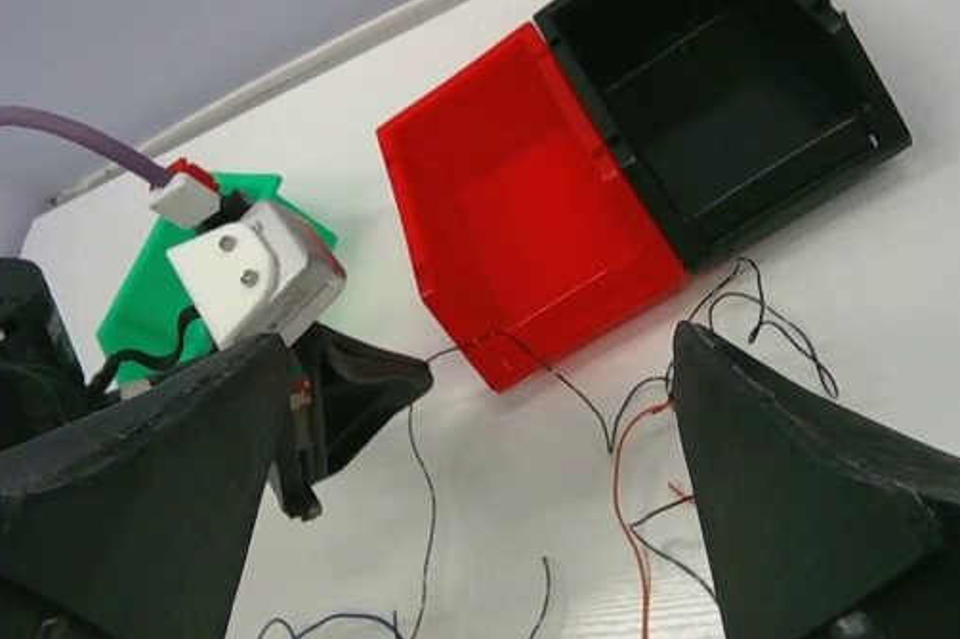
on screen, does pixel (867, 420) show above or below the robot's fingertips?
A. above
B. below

B

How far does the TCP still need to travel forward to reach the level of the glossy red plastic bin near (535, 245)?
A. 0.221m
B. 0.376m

A

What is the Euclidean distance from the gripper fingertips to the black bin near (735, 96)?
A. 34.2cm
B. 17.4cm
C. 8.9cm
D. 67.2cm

A

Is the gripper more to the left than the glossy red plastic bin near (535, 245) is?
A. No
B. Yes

B

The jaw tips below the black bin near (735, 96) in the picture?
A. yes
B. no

A

